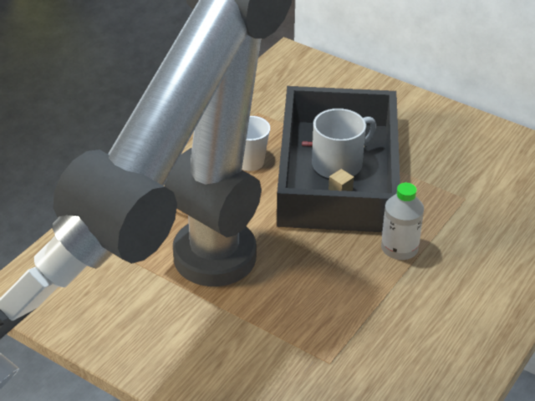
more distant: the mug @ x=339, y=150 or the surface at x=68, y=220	The mug @ x=339, y=150.
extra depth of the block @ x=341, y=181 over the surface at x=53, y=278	0.5 m.
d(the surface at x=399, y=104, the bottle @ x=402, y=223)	0.4 m.
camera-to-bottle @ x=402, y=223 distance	1.7 m.
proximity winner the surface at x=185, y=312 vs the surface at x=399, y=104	The surface at x=185, y=312.
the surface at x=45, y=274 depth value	1.3 m.
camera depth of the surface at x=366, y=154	1.9 m.
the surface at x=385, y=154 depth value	1.9 m.
